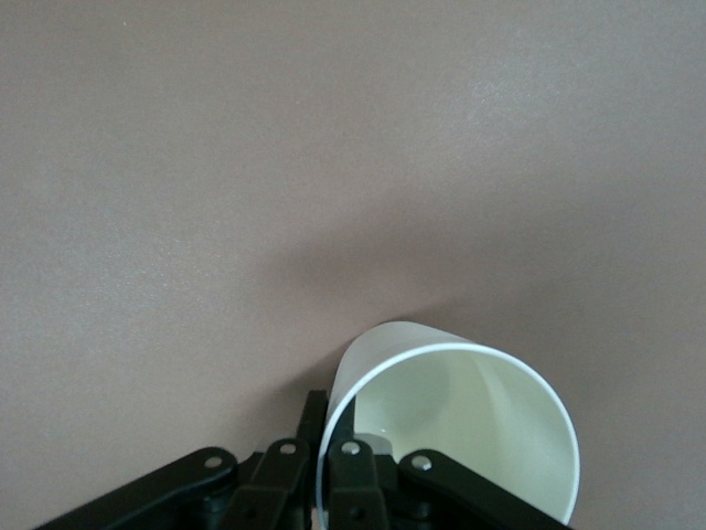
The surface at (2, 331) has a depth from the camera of 7.2 inches.
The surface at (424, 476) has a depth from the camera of 4.1 inches.
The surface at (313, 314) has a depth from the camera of 7.8 inches.
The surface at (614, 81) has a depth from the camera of 8.5 inches.
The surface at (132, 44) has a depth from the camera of 7.4 inches.
